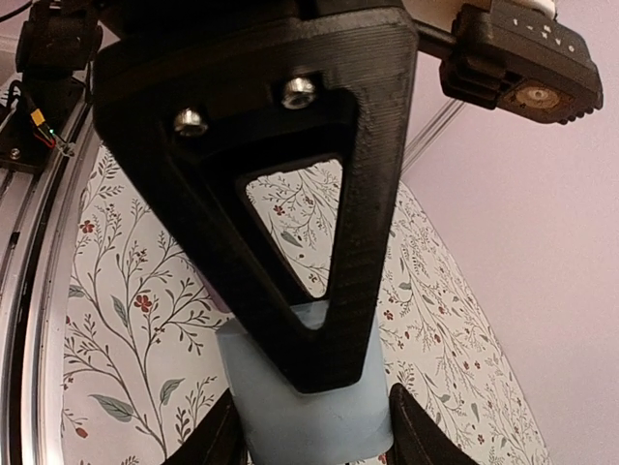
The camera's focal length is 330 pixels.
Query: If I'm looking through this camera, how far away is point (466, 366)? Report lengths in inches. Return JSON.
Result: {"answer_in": 18.0}
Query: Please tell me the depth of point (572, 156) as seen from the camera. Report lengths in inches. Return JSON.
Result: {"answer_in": 20.0}
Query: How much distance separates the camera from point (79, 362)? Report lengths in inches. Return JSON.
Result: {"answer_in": 7.3}
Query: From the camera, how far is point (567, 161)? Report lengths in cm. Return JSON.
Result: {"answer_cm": 51.5}
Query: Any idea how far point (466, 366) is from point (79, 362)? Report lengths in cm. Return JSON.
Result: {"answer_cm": 51.2}
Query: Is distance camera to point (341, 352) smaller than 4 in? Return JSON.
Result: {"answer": true}
